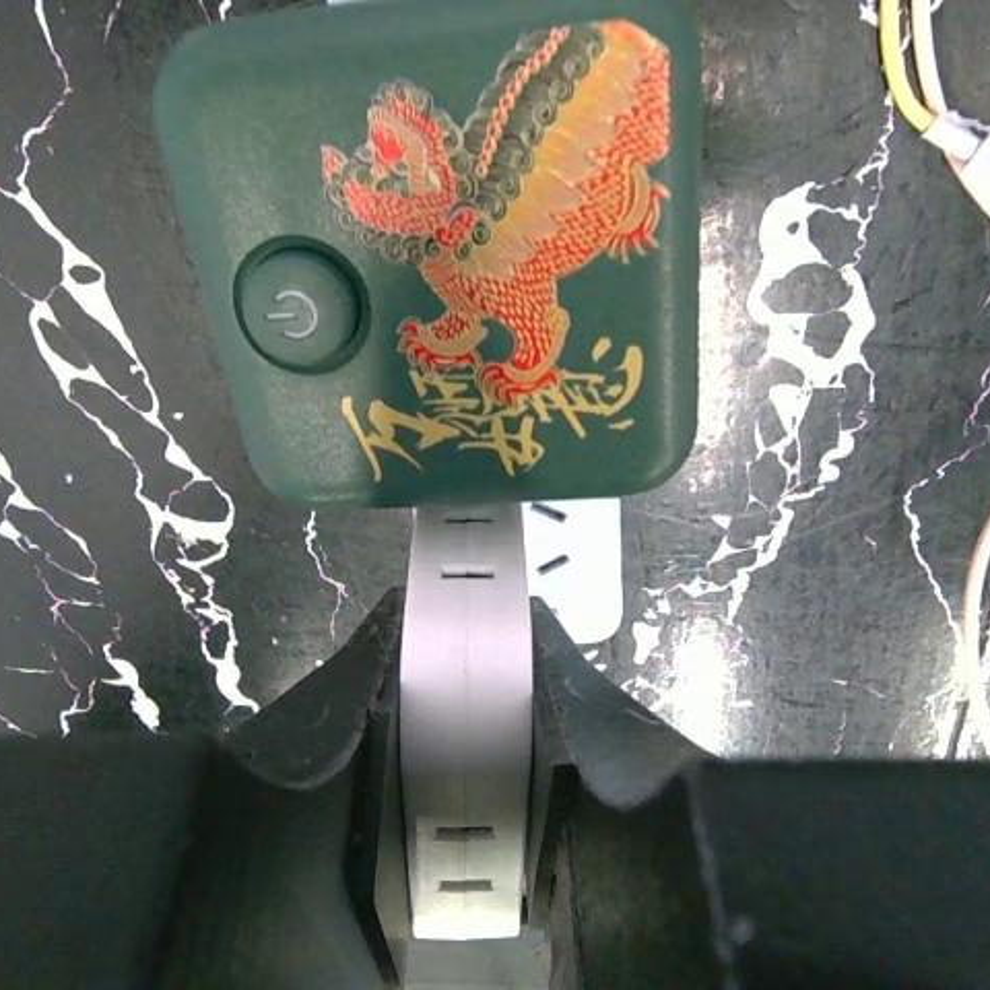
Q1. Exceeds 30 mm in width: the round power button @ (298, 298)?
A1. No.

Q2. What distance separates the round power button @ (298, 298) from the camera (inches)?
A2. 3 in.

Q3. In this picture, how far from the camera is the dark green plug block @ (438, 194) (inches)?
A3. 3 in.

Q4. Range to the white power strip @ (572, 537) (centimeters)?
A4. 17 cm.

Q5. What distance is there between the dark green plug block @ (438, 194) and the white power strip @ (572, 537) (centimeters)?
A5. 10 cm.

